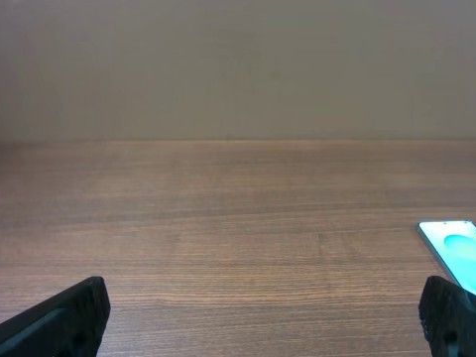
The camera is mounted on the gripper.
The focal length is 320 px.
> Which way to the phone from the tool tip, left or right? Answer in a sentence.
In this image, the phone sits on the gripper's right.
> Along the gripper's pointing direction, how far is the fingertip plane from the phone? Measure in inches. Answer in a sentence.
The approach depth from the fingertips to the phone is about 8.0 in.
